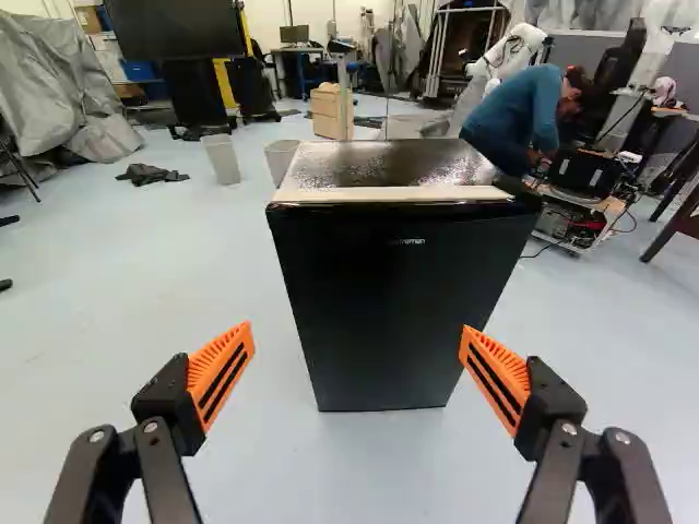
The depth at pixel (653,371) is 1.027 m.
The Euclidean distance from pixel (415,129) to pixel (540,288) measures 3.028 m.
Depth comparison of pixel (594,298) and pixel (406,428): the farther is pixel (594,298).
From where the picture was taken, pixel (540,288) is about 1.389 m away.
